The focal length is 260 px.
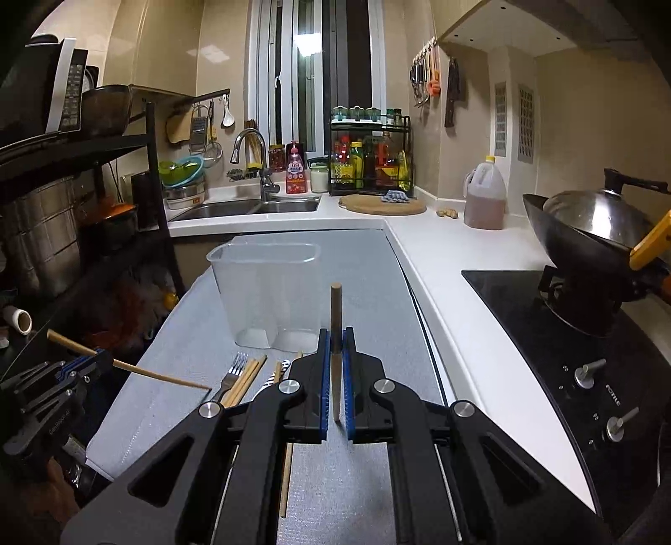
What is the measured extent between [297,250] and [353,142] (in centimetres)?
100.3

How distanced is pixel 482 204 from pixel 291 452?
83.0cm

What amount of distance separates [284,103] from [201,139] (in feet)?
1.699

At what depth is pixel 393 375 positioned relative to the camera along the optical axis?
0.325 metres

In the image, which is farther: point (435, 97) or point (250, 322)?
point (435, 97)

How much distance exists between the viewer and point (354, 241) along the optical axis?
74.4 centimetres

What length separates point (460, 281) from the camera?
1.454 ft

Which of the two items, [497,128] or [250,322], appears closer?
[250,322]

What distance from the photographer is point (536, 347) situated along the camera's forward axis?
0.264m

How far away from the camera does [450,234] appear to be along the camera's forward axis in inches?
26.85

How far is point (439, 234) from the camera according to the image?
68.3 centimetres

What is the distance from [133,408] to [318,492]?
10.78 inches

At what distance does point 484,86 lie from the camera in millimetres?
657

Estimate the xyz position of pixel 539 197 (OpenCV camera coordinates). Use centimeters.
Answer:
(42.4, -16.1, 39.4)

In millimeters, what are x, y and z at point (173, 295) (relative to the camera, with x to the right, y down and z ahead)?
(-676, 87, 920)

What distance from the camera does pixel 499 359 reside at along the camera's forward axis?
264 mm

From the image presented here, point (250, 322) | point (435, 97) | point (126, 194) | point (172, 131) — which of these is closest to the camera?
point (250, 322)

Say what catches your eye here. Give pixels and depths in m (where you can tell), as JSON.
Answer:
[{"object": "cutting board", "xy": [382, 205], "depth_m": 0.911}, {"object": "oil jug", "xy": [483, 202], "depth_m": 0.709}, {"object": "fork", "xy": [234, 368], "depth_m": 0.337}, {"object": "clear plastic container", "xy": [268, 289]}, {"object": "wok", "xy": [570, 241]}, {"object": "sink", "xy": [252, 207]}]
